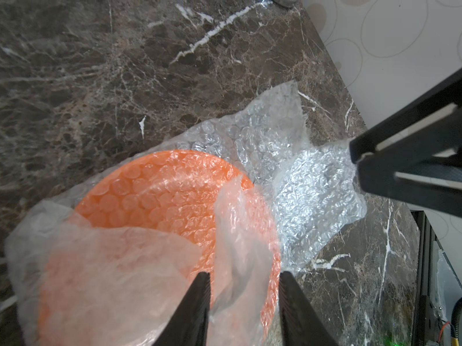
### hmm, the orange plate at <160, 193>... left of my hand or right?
left

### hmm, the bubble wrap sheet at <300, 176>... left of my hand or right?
right

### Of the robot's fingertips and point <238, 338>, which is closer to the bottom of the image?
point <238, 338>

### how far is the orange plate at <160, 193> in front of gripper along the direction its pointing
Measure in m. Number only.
0.043

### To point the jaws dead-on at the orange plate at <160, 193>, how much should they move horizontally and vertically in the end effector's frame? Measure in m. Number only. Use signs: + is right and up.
[-0.054, 0.020]

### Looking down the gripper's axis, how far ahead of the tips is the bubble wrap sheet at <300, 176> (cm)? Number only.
14.7

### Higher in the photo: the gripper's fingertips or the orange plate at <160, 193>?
the orange plate at <160, 193>

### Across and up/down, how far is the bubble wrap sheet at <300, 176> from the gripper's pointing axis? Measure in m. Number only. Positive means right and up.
[0.070, -0.022]

